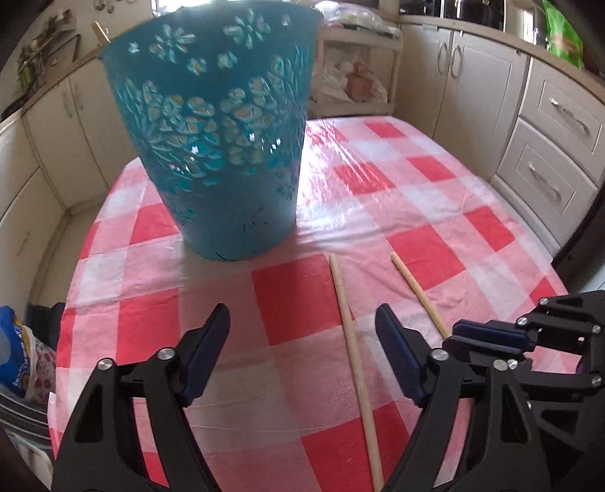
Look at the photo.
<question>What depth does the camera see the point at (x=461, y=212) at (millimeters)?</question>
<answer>205 mm</answer>
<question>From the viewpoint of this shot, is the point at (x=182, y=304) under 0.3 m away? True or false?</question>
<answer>true</answer>
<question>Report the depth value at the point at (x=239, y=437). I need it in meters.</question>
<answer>0.089 m</answer>
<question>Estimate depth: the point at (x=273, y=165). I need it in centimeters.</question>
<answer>12.2 cm</answer>
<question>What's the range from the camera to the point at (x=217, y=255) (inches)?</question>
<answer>6.3 in</answer>
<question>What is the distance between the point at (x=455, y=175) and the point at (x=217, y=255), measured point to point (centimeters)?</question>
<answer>29.8 cm</answer>
